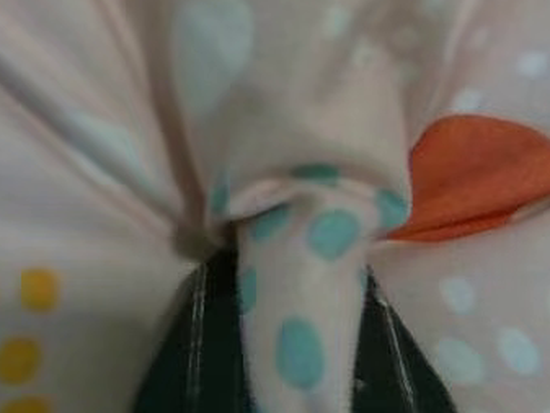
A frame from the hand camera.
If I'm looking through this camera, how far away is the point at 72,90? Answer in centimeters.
8 centimeters
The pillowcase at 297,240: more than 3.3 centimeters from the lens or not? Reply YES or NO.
YES
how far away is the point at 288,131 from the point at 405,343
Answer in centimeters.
3 centimeters
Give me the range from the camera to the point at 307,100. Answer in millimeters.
73 millimeters
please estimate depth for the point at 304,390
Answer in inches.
3 inches
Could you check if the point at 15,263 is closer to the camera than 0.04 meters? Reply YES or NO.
NO
